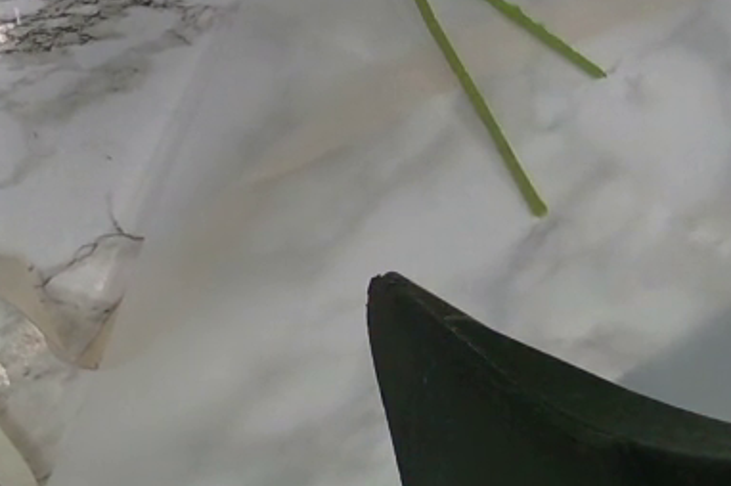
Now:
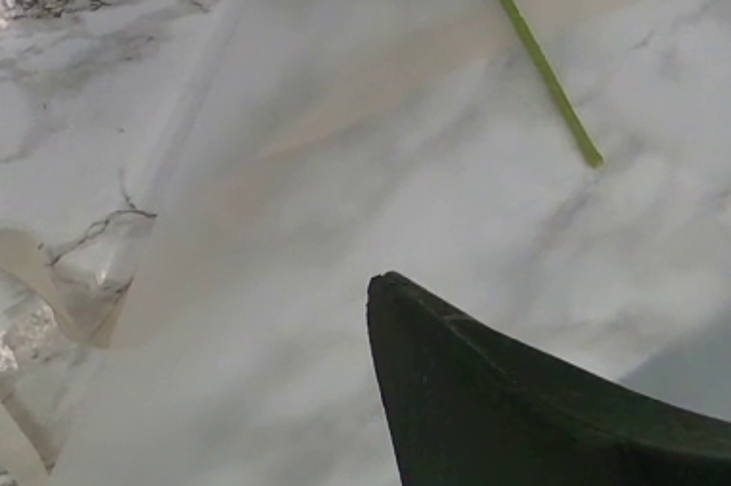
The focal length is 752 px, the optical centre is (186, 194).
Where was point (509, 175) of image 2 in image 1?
[483, 197]
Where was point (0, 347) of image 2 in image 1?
out of view
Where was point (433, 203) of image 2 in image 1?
[409, 225]
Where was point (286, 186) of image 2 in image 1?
[267, 210]
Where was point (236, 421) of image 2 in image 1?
[220, 436]
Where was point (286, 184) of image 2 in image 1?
[267, 208]
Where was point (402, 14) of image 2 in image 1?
[378, 45]
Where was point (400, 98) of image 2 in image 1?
[377, 125]
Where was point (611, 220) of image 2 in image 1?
[583, 241]
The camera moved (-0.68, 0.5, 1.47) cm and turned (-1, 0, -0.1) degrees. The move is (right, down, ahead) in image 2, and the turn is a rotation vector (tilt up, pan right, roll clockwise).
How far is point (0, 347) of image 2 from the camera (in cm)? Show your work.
Same point in image 1: out of view, so can't triangulate
Depth ≈ 31.2 cm
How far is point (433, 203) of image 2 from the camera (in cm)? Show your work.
Same point in image 1: (409, 225)
Lens distortion: small
With the camera's turn undone = (409, 225) rotated by (1, 0, 0.1) degrees = (409, 212)
Parallax in x = 409 - 433 = -24 px
Pixels from centre = 409 - 186 = 223 px
Depth = (focal length × move right - pixels from centre × move ahead) / parallax = (752 × (-0.68) - 223 × 1.47) / (-24) = (-511.36 - 327.81) / (-24) = -839.17 / (-24) = 35.0 cm
